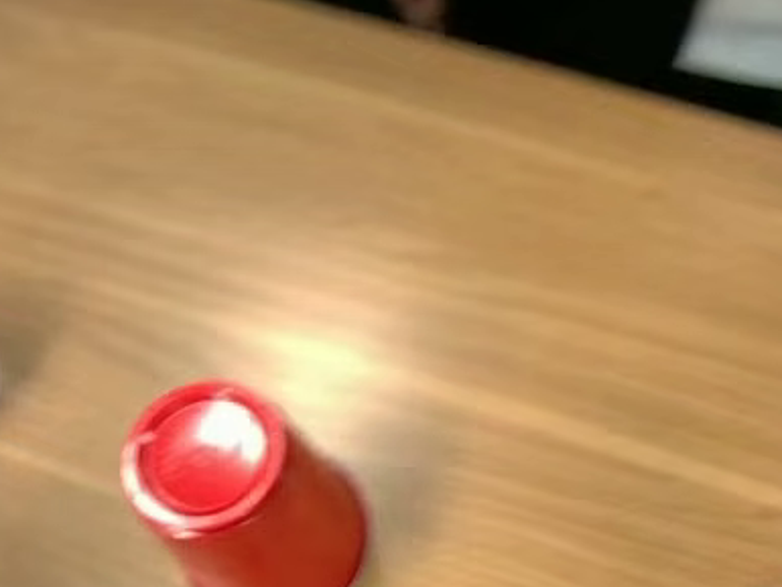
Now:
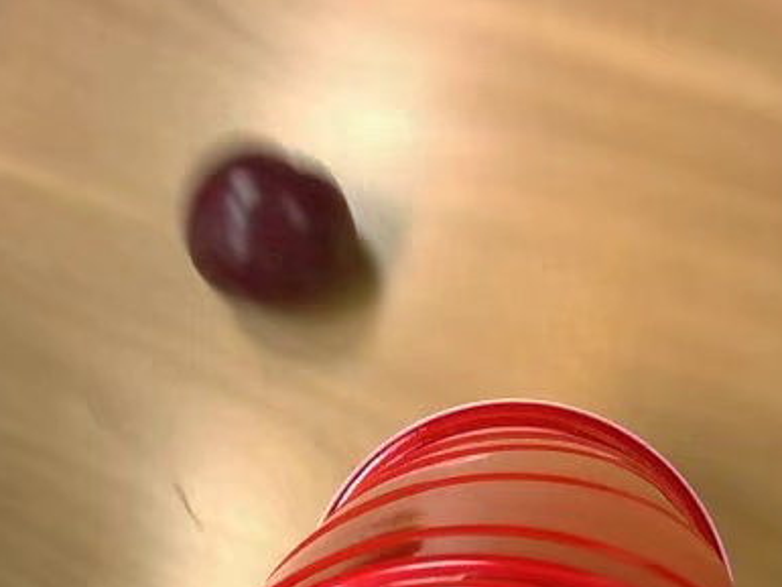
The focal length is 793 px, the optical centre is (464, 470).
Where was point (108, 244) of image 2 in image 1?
[120, 522]
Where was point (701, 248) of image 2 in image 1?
[527, 527]
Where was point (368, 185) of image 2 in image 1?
hidden
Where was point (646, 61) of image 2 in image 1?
[490, 406]
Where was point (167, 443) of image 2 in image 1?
out of view
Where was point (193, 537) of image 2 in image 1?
out of view
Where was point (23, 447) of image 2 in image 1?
out of view
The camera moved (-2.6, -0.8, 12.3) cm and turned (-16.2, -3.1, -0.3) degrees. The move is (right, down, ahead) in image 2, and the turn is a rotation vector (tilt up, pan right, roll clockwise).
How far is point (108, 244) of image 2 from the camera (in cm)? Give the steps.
Same point in image 1: (120, 522)
Lens distortion: small
With the camera's turn undone = (120, 522) rotated by (16.2, 3.1, 0.3) degrees = (164, 295)
Disparity in x = 164 - 108 = 56 px
Pixels from centre = 164 - 464 = -300 px
Depth = (focal length × move right - pixels from centre × move ahead) / disparity = (793 × (-2.6) - (-300) × 12.3) / 56 = (-2061.8 - (-3690)) / 56 = 1628.2 / 56 = 29.1 cm
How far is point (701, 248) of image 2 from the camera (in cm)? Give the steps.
Same point in image 1: (527, 527)
Lens distortion: small
With the camera's turn undone = (527, 527) rotated by (16.2, 3.1, 0.3) degrees = (573, 300)
Disparity in x = 573 - 701 = -128 px
Pixels from centre = 573 - 464 = 109 px
Depth = (focal length × move right - pixels from centre × move ahead) / disparity = (793 × (-2.6) - 109 × 12.3) / (-128) = (-2061.8 - 1340.7) / (-128) = -3402.5 / (-128) = 26.6 cm
